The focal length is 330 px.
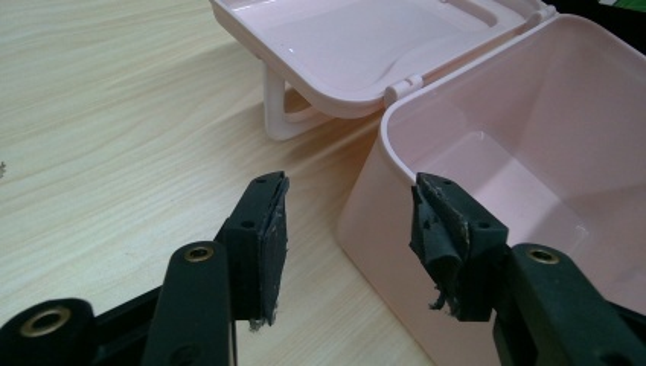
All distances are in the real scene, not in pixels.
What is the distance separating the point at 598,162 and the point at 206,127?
331 millimetres

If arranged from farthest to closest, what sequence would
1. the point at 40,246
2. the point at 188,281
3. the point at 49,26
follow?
the point at 49,26, the point at 40,246, the point at 188,281

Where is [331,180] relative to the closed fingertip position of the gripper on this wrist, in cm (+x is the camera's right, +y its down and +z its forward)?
(-0.3, -1.0, 16.8)

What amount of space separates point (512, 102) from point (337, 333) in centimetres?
25.1

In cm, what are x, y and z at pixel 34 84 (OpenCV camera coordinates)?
(-24.5, -8.3, 27.8)

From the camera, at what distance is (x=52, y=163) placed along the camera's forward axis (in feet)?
0.808

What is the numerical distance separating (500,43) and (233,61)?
238mm

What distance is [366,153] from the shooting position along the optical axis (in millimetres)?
302

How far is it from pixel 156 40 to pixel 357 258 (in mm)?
289

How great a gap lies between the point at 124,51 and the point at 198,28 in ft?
0.254

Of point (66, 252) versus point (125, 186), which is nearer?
point (66, 252)

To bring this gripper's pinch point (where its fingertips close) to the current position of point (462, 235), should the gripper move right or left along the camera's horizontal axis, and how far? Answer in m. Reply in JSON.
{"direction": "right", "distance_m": 0.024}

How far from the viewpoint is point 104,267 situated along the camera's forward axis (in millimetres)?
218

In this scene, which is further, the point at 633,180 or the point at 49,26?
the point at 49,26

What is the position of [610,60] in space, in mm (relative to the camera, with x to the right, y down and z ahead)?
(206, -88, 236)

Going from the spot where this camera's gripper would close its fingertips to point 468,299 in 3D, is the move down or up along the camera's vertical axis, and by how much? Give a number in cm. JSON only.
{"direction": "down", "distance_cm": 2.1}

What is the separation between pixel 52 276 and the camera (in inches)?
8.26

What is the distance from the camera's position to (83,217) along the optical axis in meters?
0.231

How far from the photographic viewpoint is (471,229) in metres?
0.076

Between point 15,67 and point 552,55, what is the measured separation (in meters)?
0.446

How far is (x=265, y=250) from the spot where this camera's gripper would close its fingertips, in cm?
4.4

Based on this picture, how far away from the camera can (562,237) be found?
0.964ft

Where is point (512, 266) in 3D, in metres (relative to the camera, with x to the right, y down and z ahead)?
(0.040, 0.018, 0.070)

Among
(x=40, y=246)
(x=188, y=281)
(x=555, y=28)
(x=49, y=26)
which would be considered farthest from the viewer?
(x=49, y=26)

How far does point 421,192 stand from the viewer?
0.362 feet

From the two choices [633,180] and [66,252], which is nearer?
[66,252]

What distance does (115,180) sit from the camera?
0.815 feet
